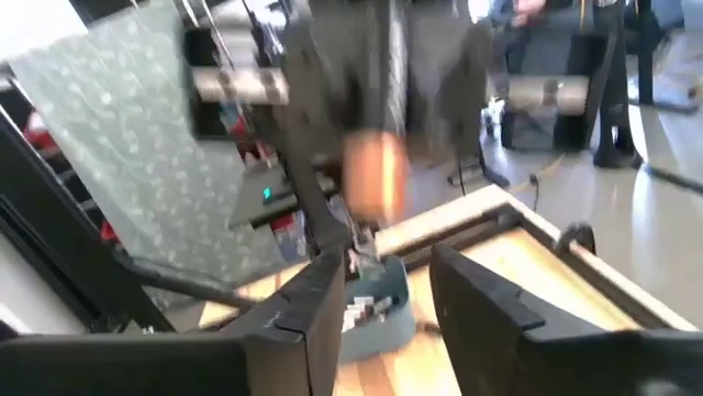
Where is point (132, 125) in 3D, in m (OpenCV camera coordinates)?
(-1.289, -0.409, 2.008)

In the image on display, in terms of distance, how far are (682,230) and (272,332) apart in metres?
2.140

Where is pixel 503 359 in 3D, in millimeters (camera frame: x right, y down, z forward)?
(26, 29, 63)

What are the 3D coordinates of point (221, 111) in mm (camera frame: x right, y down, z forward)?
(-67, -42, 174)

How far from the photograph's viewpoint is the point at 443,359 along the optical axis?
510 millimetres

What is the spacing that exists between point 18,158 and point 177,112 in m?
1.646

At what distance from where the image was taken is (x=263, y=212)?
109.1cm

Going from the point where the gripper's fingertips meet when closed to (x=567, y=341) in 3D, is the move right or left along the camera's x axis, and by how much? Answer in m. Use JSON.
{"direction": "right", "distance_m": 0.017}

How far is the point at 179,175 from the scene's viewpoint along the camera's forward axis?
2.149 meters

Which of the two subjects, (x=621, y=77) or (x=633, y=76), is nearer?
(x=621, y=77)

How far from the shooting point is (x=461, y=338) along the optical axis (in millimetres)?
81

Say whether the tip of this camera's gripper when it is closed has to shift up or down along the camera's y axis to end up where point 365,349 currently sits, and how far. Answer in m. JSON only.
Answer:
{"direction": "down", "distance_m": 0.216}

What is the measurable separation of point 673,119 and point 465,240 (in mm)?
2665

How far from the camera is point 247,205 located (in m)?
1.186

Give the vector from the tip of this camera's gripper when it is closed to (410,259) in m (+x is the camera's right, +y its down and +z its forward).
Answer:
(0.094, 0.105, 0.607)

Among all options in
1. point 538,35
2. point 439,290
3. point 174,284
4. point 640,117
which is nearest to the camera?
point 439,290

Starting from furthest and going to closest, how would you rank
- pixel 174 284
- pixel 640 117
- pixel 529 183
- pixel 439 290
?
1. pixel 640 117
2. pixel 529 183
3. pixel 174 284
4. pixel 439 290

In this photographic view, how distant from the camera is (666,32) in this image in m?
3.723

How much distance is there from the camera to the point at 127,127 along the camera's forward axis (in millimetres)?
2008

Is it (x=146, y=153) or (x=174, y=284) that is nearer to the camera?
(x=174, y=284)

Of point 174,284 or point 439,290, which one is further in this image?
point 174,284

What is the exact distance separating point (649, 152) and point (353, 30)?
9.049 ft

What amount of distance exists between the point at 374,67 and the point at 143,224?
99.08 inches

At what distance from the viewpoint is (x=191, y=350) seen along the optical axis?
3.5 centimetres

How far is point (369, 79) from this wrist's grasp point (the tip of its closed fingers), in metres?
0.058

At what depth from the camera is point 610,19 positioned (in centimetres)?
186.6

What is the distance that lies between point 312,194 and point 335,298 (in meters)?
0.522
